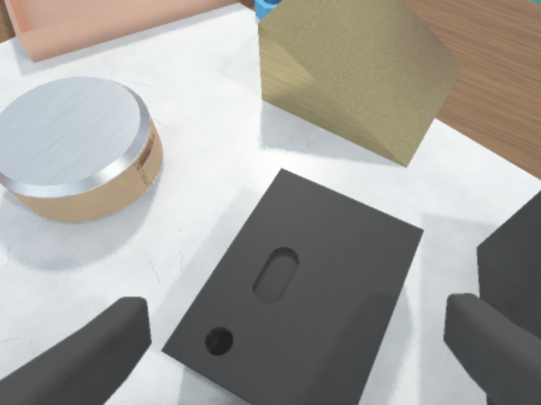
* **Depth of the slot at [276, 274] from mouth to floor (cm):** 0.3 centimetres
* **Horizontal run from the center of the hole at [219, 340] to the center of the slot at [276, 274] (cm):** 3.5 centimetres
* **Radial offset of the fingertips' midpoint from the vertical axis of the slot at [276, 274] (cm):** 2.7 centimetres
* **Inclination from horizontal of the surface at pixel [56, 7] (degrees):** 0°
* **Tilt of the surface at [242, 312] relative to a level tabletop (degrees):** 0°
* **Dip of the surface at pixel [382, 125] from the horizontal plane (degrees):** 27°
